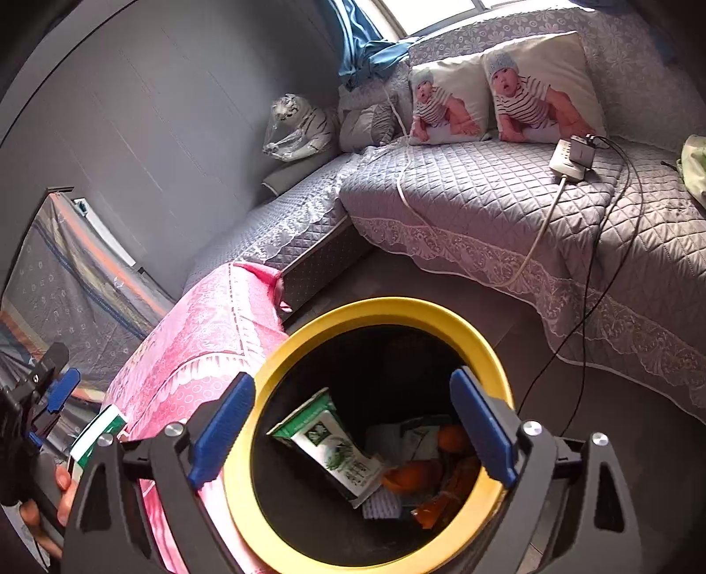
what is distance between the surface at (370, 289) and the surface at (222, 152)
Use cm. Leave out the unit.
149.6
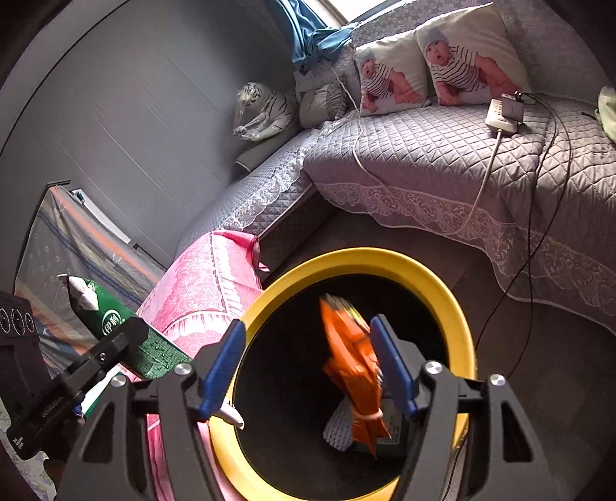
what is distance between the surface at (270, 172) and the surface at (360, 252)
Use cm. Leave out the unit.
109.3
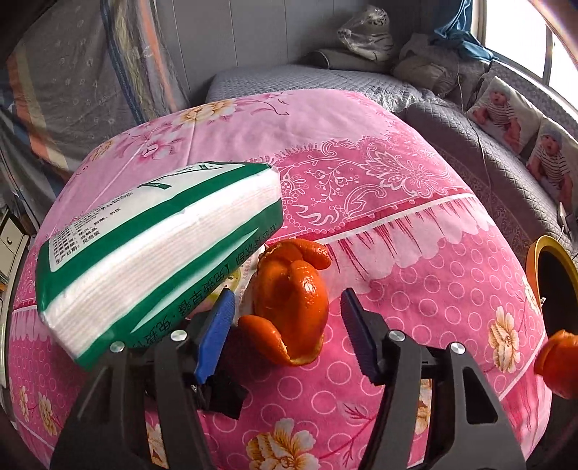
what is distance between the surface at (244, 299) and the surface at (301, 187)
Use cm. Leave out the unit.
12.4
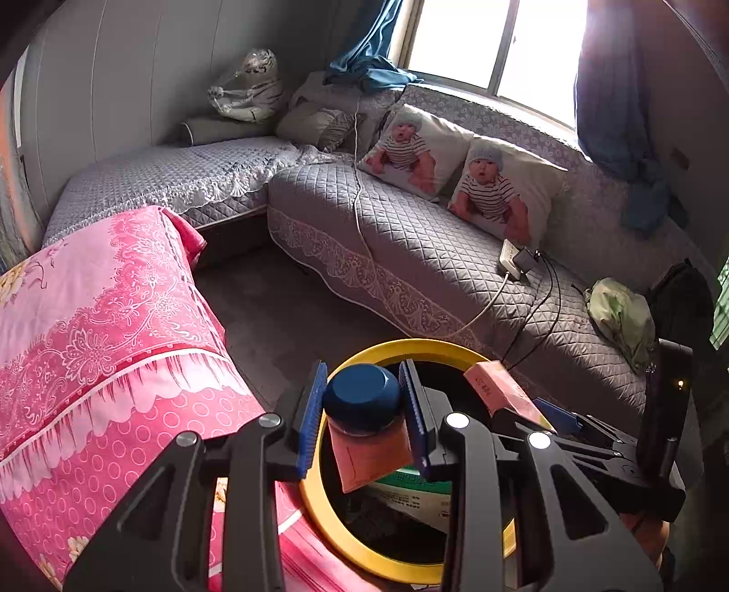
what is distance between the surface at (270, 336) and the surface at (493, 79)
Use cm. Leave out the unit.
180.1
